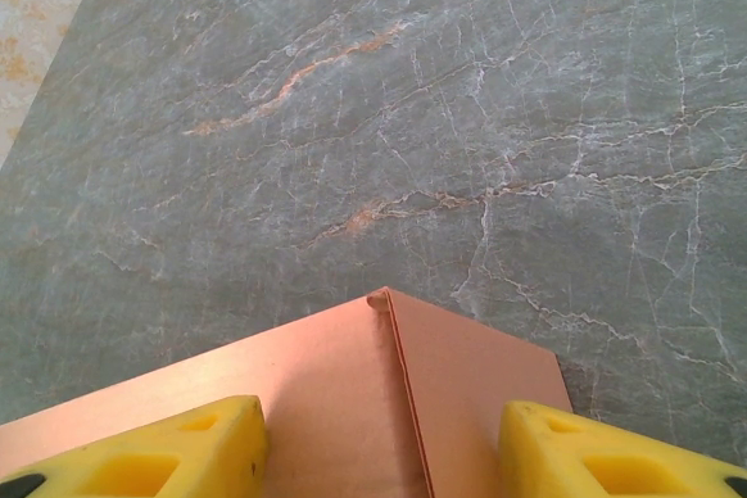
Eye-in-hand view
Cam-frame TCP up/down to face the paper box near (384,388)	up
